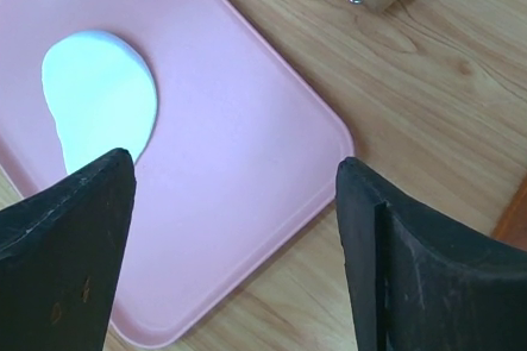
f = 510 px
If the image were rotated a full 360 degrees, which side would the dough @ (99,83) be on, left or right? Left.
Taking x to grow rightward, would the offset dx = x_centre - x_object for the dough be positive or negative? Positive.
